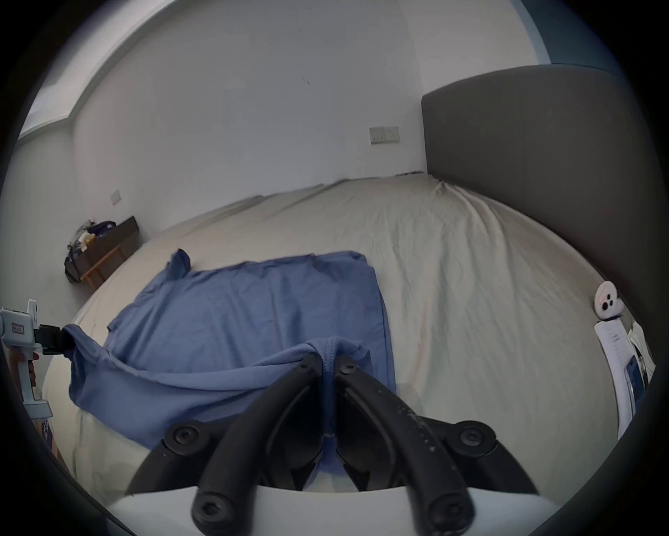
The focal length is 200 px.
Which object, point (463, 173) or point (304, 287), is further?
point (463, 173)

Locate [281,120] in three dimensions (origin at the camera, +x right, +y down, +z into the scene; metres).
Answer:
(-0.300, -0.837, 0.888)

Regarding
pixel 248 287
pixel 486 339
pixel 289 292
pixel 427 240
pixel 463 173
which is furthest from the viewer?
pixel 463 173

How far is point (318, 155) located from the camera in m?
1.025

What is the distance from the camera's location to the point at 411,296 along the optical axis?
0.894 ft

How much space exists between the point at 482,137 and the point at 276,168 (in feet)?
3.475

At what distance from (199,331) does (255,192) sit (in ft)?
3.483

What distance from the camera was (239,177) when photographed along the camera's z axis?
105.3cm

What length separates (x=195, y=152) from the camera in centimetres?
91.4

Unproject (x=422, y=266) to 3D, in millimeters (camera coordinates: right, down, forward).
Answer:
(155, -4, 326)

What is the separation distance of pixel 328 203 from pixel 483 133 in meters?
0.677

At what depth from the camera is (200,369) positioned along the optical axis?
0.209 meters

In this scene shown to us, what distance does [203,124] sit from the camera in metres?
0.822

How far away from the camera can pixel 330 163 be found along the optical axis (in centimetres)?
105.5

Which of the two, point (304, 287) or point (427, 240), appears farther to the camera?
point (427, 240)

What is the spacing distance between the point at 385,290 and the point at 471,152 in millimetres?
762

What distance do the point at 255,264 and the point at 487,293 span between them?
448mm

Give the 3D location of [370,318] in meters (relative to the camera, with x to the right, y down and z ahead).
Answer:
(0.048, 0.066, 0.253)

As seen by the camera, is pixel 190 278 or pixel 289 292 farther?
pixel 190 278

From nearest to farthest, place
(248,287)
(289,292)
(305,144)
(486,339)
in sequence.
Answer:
(486,339)
(289,292)
(248,287)
(305,144)

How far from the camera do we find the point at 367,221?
1.730ft

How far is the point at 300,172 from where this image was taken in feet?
3.521

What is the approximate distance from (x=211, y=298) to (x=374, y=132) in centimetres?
114.6
